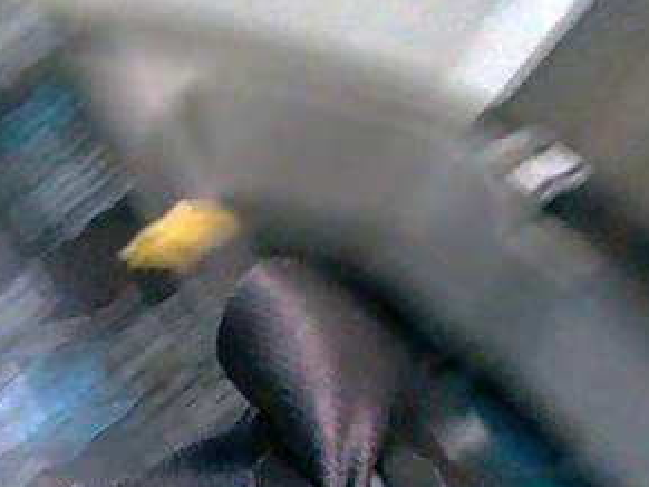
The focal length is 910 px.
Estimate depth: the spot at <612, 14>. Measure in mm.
It's roughly 476 mm from the lens.

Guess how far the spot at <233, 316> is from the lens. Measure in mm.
Looks like 116 mm.

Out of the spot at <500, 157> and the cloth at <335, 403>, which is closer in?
Pretty sure it's the cloth at <335, 403>.

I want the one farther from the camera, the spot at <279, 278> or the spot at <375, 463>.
I think the spot at <279, 278>.

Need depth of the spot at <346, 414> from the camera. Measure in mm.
Depth: 100 mm.

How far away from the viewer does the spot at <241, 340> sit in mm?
The camera is 113 mm from the spot at <241, 340>.

